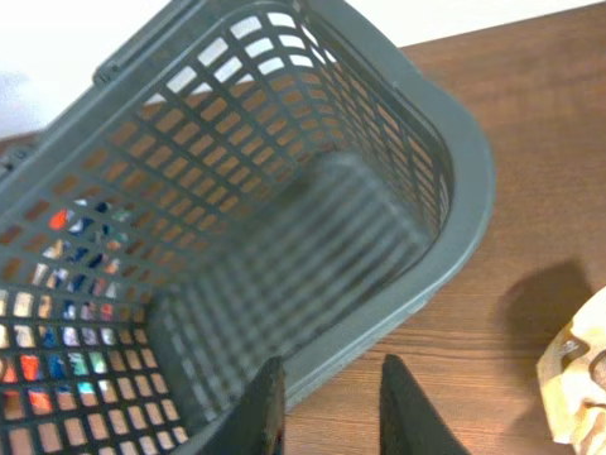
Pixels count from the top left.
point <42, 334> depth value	44.0 cm
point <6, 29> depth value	60.2 cm
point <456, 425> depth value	40.9 cm
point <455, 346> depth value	43.1 cm
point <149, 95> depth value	36.8 cm
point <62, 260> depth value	44.9 cm
